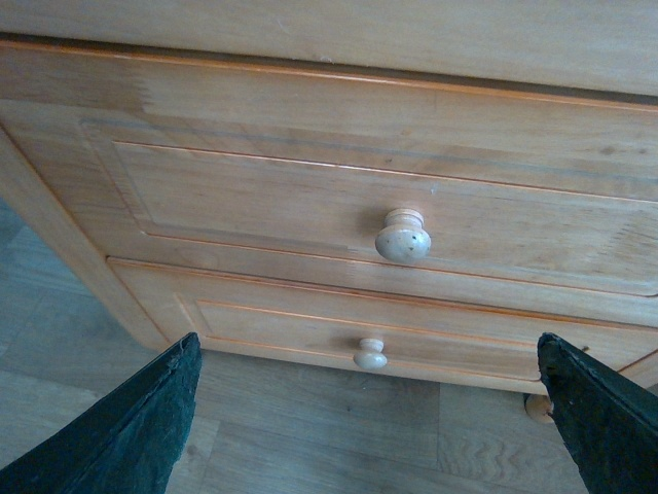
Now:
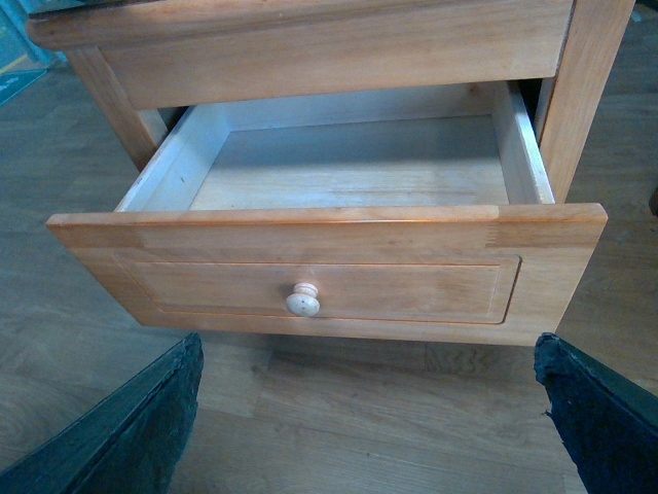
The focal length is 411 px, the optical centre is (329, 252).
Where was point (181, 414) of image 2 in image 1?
on the gripper
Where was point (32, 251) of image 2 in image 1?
out of view
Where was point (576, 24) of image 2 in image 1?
out of view
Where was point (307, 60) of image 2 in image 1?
out of view
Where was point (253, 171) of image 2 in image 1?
hidden
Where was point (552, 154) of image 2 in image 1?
out of view
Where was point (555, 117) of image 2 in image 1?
out of view
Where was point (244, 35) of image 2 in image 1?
out of view
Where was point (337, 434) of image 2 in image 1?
out of view
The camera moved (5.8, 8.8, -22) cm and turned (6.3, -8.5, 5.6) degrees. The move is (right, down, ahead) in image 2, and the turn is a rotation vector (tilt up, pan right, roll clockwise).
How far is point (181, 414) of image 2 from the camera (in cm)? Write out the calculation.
Match in image 1: it moves with the camera, so can't triangulate
Estimated depth ~ 8.7 cm
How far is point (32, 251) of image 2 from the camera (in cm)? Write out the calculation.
Match in image 1: out of view, so can't triangulate
Estimated depth ~ 96.7 cm
